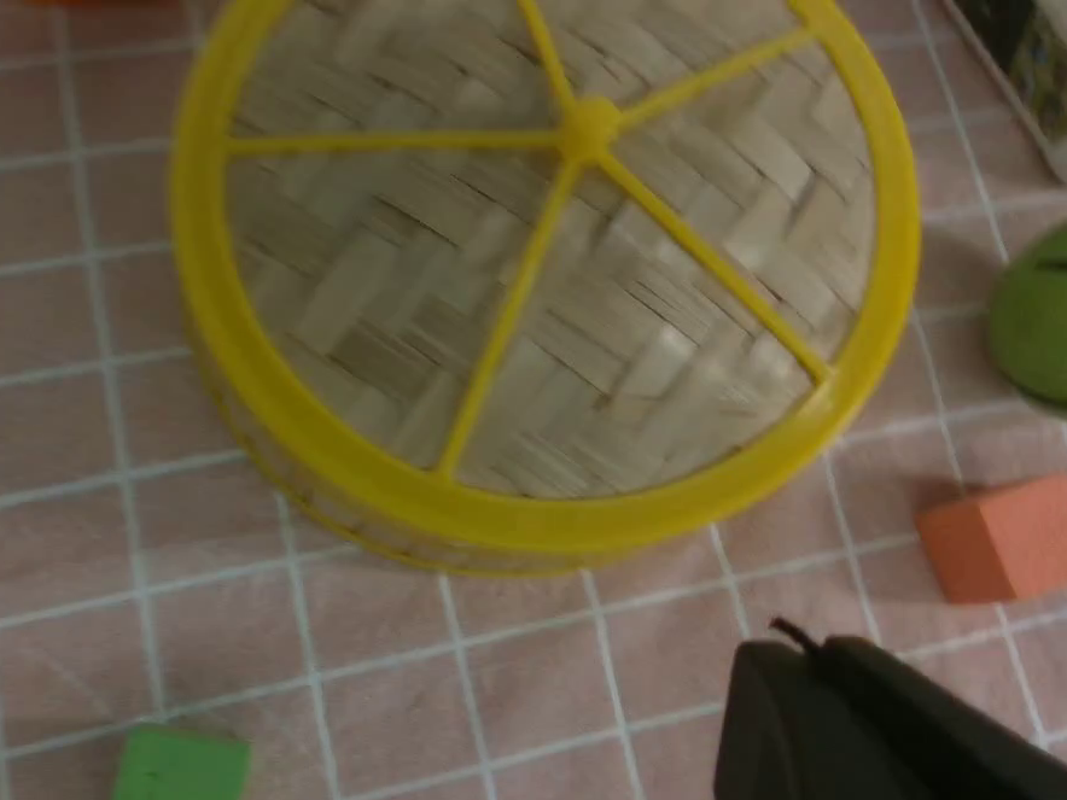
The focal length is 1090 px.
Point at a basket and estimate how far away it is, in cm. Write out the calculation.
Location: (546, 209)
Endpoints: (184, 287), (911, 287)
Size in pixels = 911 - 184 = 727 px
Real size ≈ 20.6 cm
Distance = focal length · real size / size in pixels = 1090 · 20.6 / 727 = 30.9 cm
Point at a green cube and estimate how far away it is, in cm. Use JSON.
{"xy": [181, 768], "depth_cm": 31.9}
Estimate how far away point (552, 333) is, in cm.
29.4
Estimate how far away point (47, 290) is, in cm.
38.6
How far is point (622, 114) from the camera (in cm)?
30.2
